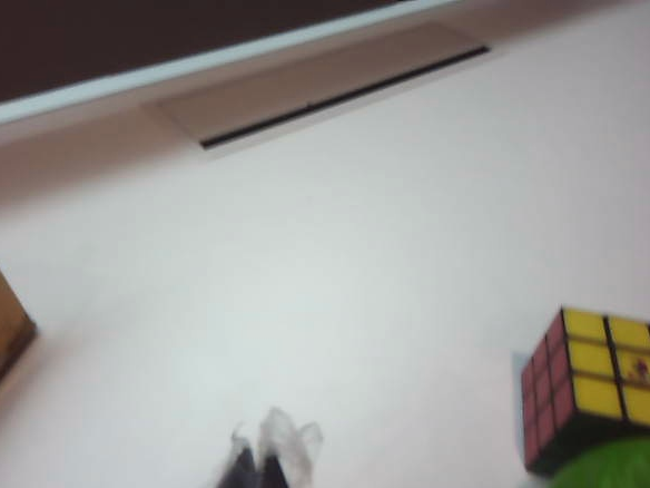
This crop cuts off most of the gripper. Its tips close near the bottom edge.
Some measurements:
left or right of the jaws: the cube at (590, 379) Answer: right
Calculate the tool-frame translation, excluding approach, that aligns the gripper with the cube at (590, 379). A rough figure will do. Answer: right 12 centimetres and down 6 centimetres
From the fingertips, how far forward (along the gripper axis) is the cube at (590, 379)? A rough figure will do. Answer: 9 centimetres
